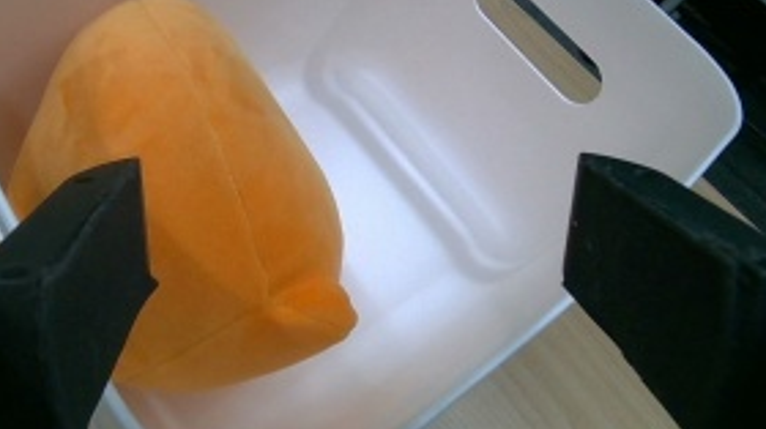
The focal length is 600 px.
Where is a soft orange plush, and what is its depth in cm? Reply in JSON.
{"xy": [187, 189], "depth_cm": 16.0}
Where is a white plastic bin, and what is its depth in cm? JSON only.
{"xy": [674, 77], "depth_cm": 24.9}
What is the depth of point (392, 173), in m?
0.34
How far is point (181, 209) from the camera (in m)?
0.16
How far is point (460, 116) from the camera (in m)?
0.33
